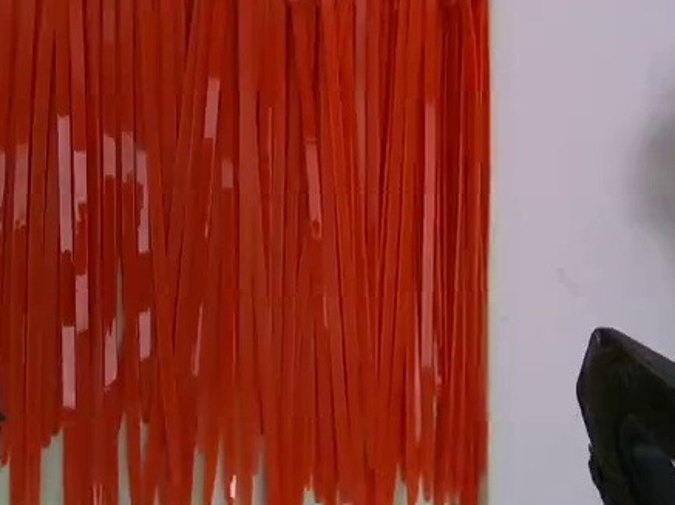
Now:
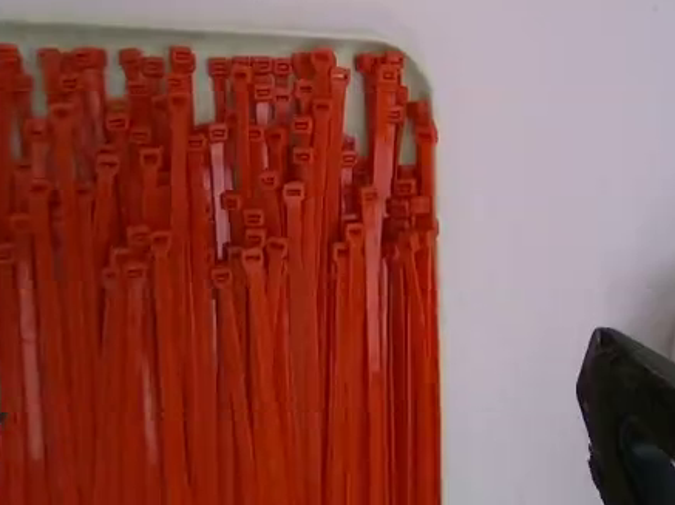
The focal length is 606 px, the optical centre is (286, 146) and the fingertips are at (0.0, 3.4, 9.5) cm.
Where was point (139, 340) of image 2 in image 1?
[222, 39]
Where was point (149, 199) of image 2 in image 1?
out of view
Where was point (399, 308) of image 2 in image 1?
[453, 44]
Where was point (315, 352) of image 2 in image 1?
[377, 73]
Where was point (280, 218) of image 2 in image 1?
out of view
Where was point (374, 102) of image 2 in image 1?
out of view
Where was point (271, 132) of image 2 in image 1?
out of view
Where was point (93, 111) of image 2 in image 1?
out of view
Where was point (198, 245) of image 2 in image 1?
out of view
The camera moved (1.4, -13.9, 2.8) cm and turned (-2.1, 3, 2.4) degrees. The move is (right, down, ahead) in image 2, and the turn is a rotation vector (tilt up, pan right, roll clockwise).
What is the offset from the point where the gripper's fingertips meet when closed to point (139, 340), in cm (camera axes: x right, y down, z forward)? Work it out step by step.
Same point in image 1: (222, 39)
Lens distortion: small
Corrected for the turn = (222, 39) rotated by (2.1, -3, -2.4) degrees = (184, 19)
Parallax in y = 19 - 340 = -321 px
Pixels from centre = 19 - 146 = -127 px
Depth = (focal length * move down - pixels from centre * move ahead) / parallax = (606 * (-13.9) - (-127) * 2.8) / (-321) = (-8423.4 - (-355.6)) / (-321) = -8067.8 / (-321) = 25.1 cm
Right of the camera = (x - centre x) * depth / focal length = (139 - 286) * 25.1 / 606 = -6.1 cm
Down from the camera = (y - centre y) * depth / focal length = (340 - 146) * 25.1 / 606 = 8.0 cm
Offset = (right, down, depth) - fingertips = (-6.1, 8.0, 25.1) - (0.0, 3.4, 9.5) = (-6.1, 4.6, 15.6) cm
If I closed now, would that point be between the fingertips? no
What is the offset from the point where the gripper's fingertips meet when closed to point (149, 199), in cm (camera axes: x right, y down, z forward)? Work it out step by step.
Same point in image 1: out of view, so can't triangulate
Depth: about 25.3 cm
Right of the camera = (x - centre x) * depth / focal length = (149 - 286) * 25.3 / 606 = -5.7 cm
Down from the camera = (y - centre y) * depth / focal length = (199 - 146) * 25.3 / 606 = 2.2 cm
Offset = (right, down, depth) - fingertips = (-5.7, 2.2, 25.3) - (0.0, 3.4, 9.5) = (-5.7, -1.2, 15.8) cm
If I closed now, would that point be between the fingertips? no
